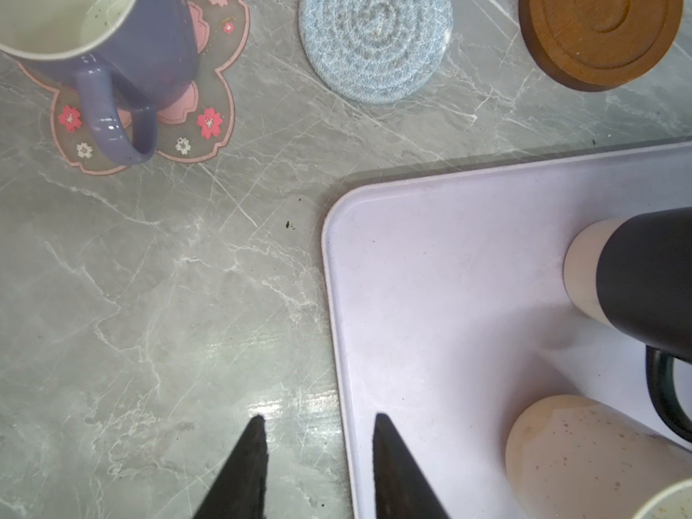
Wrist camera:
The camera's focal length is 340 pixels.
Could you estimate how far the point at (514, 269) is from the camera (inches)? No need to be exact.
Roughly 10 inches.
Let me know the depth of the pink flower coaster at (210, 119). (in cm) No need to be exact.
Roughly 22 centimeters.
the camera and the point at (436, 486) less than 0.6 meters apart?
Yes.
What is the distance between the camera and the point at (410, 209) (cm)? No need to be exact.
Roughly 24 centimeters.
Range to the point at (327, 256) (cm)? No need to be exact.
Roughly 22 centimeters.
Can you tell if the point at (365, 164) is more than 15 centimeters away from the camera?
Yes.
